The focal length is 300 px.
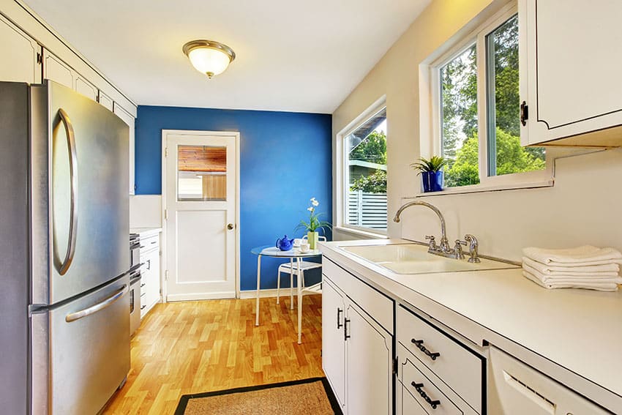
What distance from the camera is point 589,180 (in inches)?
38.7

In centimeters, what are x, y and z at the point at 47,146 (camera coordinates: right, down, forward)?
(-114, -26, 131)

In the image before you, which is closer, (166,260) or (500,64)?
(500,64)

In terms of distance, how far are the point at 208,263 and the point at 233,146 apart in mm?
1518

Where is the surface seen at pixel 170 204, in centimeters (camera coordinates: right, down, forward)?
(-171, -4, 370)

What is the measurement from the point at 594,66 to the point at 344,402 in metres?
1.66

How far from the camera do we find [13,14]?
5.64 feet

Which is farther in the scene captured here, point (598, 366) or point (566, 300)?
point (566, 300)

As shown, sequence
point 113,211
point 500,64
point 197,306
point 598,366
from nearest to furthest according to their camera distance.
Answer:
point 598,366 < point 500,64 < point 113,211 < point 197,306

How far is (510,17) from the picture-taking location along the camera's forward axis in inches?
54.2

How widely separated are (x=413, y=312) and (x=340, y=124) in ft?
10.0

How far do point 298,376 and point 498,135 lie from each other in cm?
191

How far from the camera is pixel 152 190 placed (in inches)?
145

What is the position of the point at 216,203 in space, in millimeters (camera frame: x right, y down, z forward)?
(-1176, -46, 3795)

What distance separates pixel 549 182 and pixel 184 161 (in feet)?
11.9

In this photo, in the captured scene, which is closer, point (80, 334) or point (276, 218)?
point (80, 334)

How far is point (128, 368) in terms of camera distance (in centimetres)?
200

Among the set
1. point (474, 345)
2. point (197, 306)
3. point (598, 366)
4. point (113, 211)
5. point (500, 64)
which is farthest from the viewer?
point (197, 306)

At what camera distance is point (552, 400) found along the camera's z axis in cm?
50

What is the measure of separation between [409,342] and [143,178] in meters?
3.67

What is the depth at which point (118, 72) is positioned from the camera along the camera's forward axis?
2773 mm

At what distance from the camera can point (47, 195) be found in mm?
1303

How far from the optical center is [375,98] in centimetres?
265
